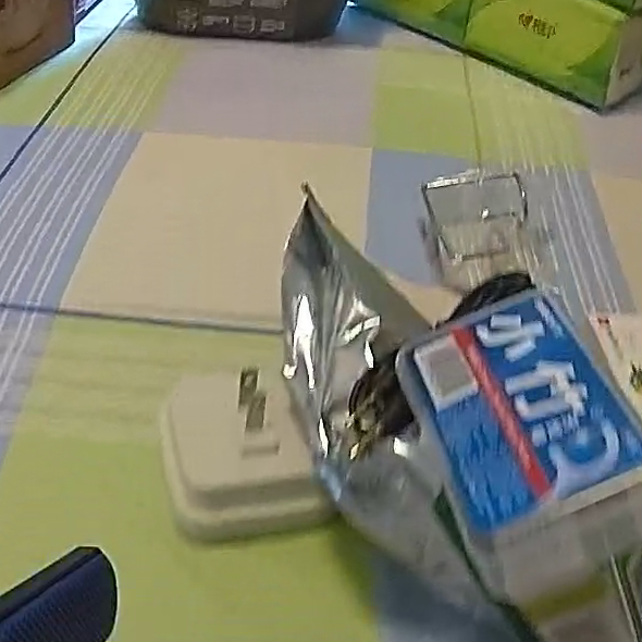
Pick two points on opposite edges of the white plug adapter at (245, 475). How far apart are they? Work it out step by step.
Physical span ≈ 6.2 cm
Edge pixels: (227, 372), (256, 536)
Span in pixels = sqrt((256 - 227)^2 + (536 - 372)^2) = 167 px
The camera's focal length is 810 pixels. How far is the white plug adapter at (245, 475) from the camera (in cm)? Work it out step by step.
Distance from the camera = focal length * physical span / span in pixels = 810 * 6.2 / 167 = 30.1 cm
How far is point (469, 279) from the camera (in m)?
0.400
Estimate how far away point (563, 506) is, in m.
0.195
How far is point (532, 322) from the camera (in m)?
0.238
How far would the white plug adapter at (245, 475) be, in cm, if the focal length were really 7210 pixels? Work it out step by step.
Distance from the camera = focal length * physical span / span in pixels = 7210 * 6.2 / 167 = 267.7 cm
